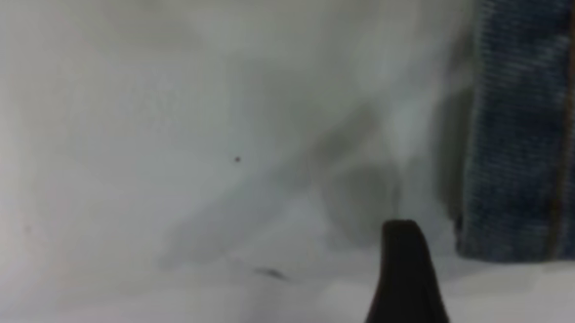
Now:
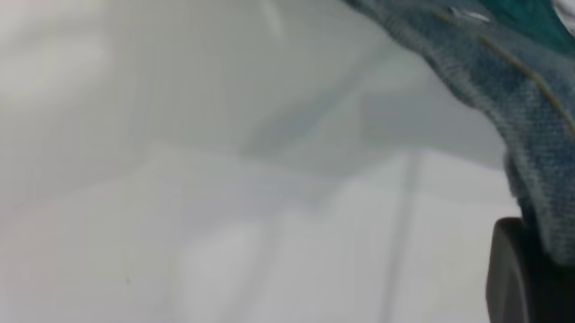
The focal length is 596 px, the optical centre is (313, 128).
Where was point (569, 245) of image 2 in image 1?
on the gripper
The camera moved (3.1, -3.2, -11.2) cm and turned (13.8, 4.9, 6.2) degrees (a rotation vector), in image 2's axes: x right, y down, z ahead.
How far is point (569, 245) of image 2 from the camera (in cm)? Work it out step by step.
Same point in image 1: it moves with the camera, so can't triangulate
Depth by eye ~ 10.8 cm
